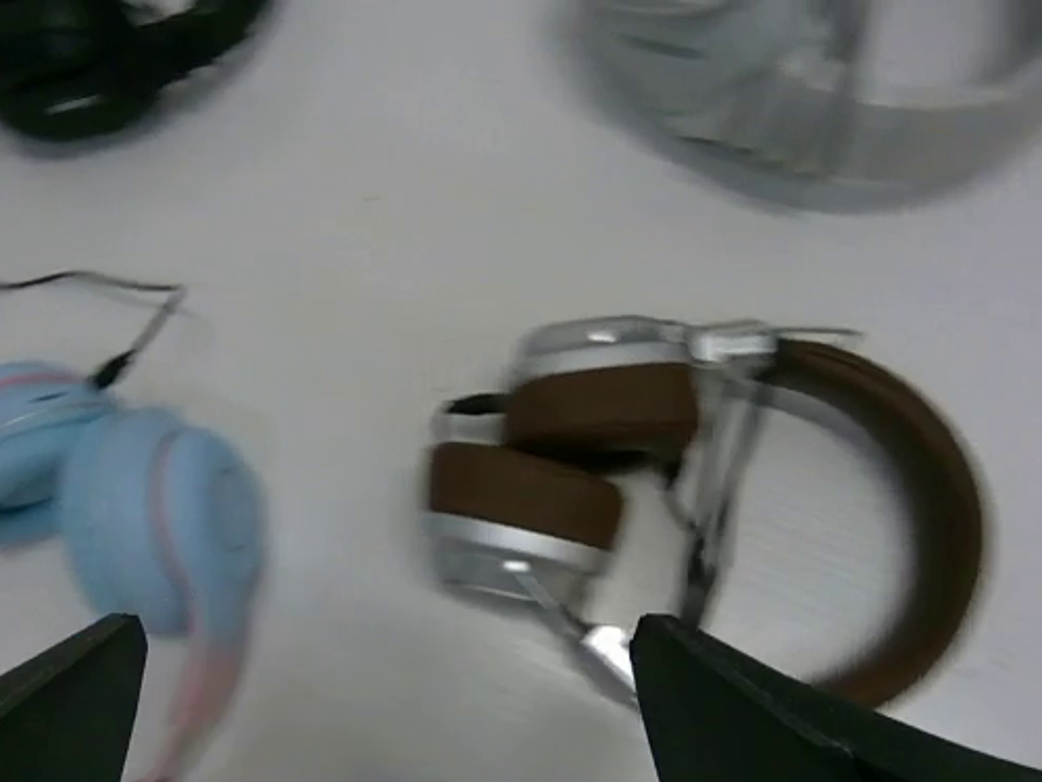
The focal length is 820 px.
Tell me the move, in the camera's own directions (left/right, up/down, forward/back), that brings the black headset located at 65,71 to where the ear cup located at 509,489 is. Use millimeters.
191 mm right / 197 mm down / 111 mm back
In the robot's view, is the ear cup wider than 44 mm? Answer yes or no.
no
